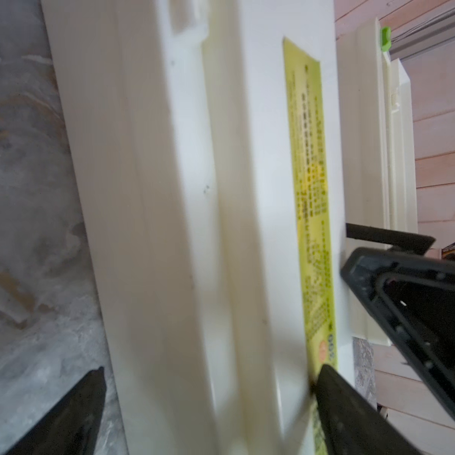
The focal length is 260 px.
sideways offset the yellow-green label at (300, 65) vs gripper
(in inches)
1.2 inches to the right.

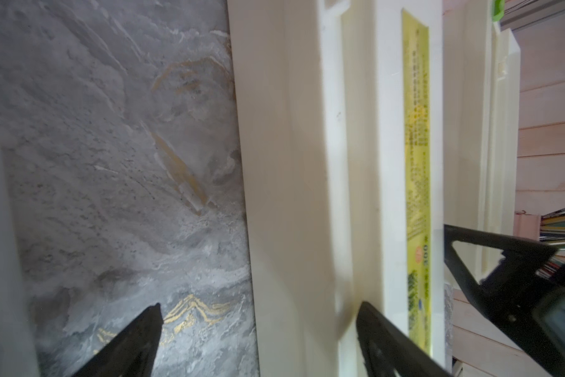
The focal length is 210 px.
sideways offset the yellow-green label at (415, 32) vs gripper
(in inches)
2.8 inches to the right.

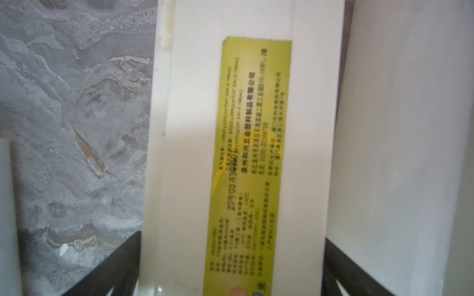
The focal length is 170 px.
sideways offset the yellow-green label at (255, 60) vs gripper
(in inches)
0.4 inches to the right.

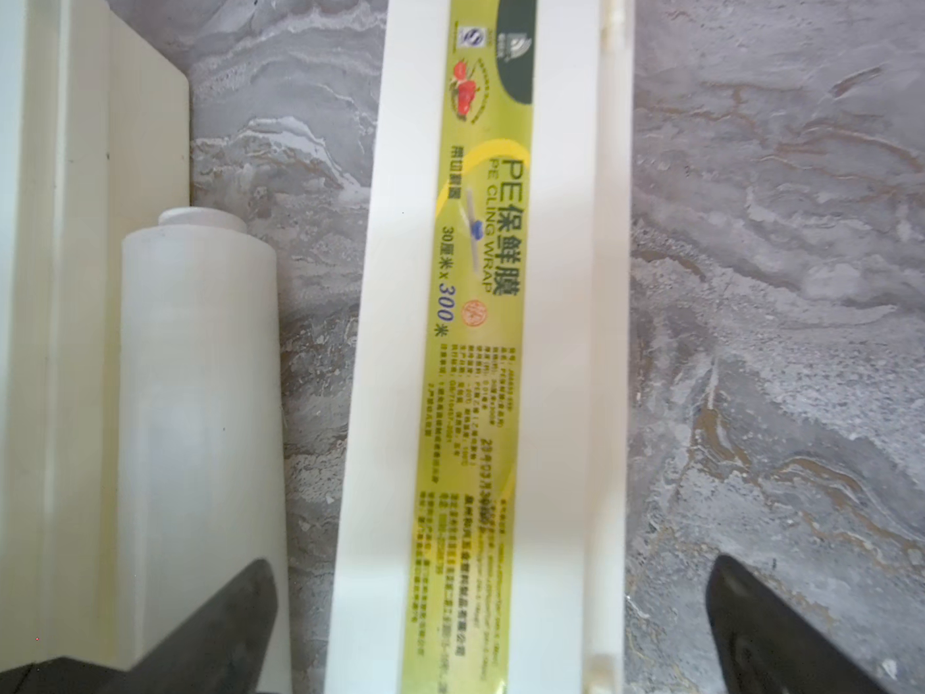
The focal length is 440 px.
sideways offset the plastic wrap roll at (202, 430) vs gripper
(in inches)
5.1 inches to the left.

